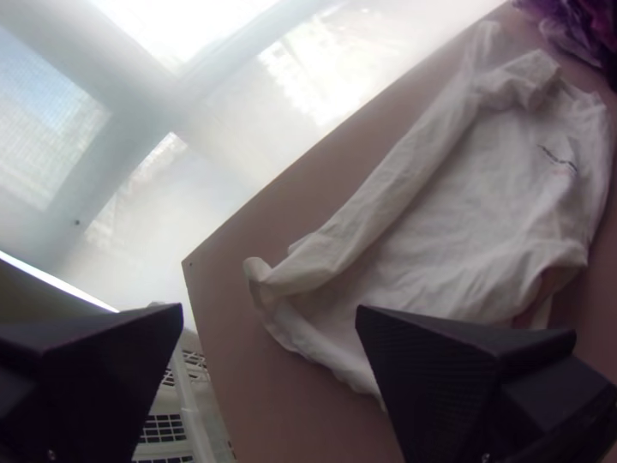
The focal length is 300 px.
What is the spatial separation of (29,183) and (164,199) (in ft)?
1.063

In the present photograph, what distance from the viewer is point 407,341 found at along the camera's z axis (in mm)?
77

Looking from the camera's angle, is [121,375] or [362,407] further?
[362,407]

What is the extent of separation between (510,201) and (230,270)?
1.377ft

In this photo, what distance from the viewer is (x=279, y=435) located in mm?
293

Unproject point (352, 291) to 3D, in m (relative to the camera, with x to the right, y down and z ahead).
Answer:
(0.054, 0.071, 0.350)

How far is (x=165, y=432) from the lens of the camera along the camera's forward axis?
1.861 feet

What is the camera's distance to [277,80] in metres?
0.562

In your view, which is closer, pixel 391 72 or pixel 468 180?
pixel 468 180

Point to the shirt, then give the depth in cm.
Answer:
(469,206), 32.2 cm

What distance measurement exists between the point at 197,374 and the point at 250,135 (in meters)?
0.485

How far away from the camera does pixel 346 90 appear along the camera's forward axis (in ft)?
2.074

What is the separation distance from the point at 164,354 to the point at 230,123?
0.571 metres

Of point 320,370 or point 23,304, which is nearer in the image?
point 320,370

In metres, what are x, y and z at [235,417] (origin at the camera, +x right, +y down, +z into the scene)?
(-0.090, 0.250, 0.330)

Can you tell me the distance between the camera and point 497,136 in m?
0.338

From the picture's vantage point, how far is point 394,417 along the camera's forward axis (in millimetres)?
79

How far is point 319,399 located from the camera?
29.9 centimetres
